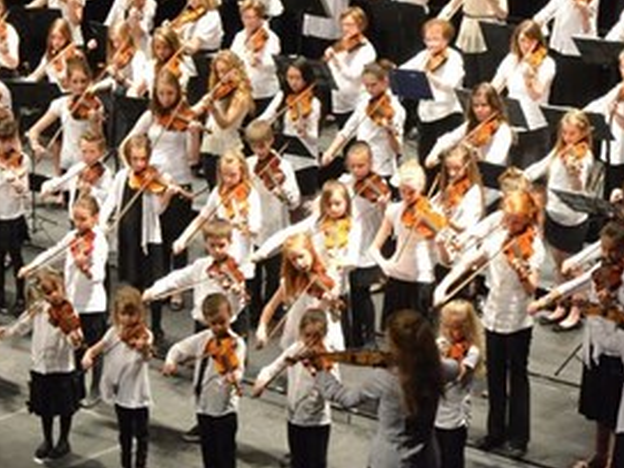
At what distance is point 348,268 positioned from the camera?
1253 cm

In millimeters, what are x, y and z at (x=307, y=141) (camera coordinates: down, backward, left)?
(-592, -14028, 30)

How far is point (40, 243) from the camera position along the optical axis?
605 inches

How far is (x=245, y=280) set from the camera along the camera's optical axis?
12.3 metres

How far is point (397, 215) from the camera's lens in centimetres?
1235

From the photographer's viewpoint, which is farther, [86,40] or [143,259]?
[86,40]

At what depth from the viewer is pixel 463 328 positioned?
34.6ft

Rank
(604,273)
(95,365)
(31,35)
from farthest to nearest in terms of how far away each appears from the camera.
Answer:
(31,35), (95,365), (604,273)

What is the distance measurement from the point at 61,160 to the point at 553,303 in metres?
4.58

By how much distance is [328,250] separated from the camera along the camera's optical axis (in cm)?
1186

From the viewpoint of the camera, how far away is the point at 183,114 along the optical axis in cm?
1366

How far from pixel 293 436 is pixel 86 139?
115 inches

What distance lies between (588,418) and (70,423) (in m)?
2.87

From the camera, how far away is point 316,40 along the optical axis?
702 inches

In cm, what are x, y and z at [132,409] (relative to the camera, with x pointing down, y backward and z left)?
(93, -1153, 95)

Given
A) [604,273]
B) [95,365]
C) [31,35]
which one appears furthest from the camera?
[31,35]

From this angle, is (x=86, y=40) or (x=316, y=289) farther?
(x=86, y=40)

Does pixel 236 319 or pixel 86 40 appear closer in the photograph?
pixel 236 319

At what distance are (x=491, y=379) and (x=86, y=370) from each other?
2.26 m

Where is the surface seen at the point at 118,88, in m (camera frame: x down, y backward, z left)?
(-1.01, -15.11, 1.34)

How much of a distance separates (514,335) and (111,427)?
2492 mm

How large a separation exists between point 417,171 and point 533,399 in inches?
60.2

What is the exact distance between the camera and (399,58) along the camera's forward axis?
16363 mm
